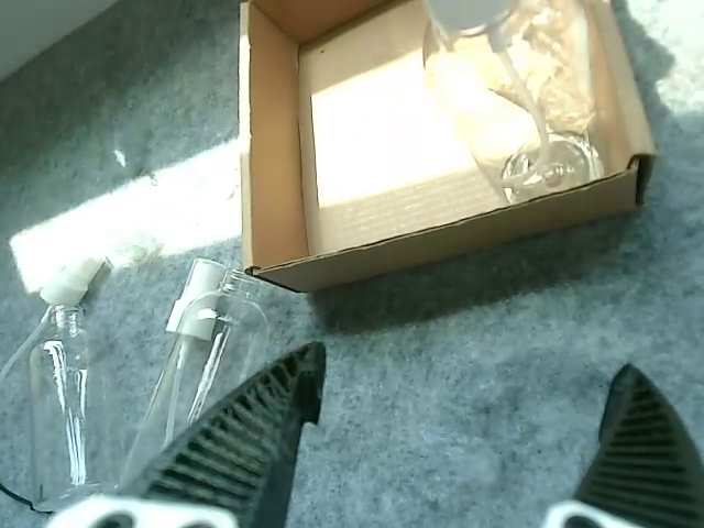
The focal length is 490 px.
farther from camera: the spot at pixel (98,262) than the spot at pixel (446,255)? (yes/no)
yes
From this vantage point, how far off is the spot at pixel (523,487) (inches)? A rough figure will do. Just the number.
7
Of the two, the spot at pixel (329,46) and the spot at pixel (540,473), which one is farther back?
spot at pixel (329,46)
For this photo, is the spot at pixel (129,408) or the spot at pixel (613,452) closer to the camera?
spot at pixel (613,452)
